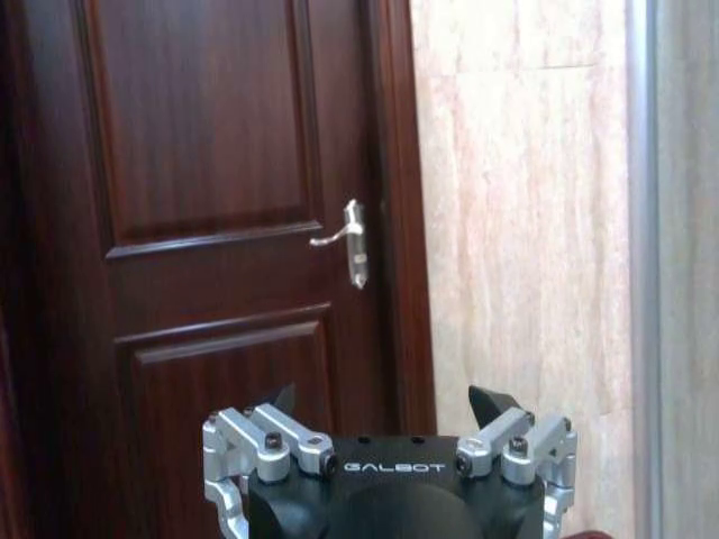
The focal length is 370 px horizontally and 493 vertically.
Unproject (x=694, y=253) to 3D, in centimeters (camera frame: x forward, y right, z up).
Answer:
(81.3, 74.8, 3.2)

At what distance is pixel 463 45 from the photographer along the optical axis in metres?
0.730

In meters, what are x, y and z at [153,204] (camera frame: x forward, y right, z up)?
(0.756, -0.431, 0.105)

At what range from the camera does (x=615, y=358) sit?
82.1 cm

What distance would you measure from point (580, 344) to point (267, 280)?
2.291ft

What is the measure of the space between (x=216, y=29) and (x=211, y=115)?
13.0 cm

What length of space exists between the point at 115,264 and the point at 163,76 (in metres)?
0.305

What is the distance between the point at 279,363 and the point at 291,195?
10.96 inches

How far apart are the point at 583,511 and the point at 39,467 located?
1.132 metres

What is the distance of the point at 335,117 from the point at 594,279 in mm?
632

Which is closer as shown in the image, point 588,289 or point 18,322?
point 18,322

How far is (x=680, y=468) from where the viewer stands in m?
0.818

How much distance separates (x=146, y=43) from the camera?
73.6 centimetres

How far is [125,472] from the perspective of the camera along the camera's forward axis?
78.0cm

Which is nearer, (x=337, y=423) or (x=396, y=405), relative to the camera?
(x=396, y=405)

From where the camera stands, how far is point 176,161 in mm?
758

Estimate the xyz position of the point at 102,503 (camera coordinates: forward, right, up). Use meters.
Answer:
(0.776, -0.552, -0.370)

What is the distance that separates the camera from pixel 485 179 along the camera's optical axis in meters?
0.753

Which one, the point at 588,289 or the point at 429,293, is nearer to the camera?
the point at 429,293

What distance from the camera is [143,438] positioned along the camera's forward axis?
78.2cm

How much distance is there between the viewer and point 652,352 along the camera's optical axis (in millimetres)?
781
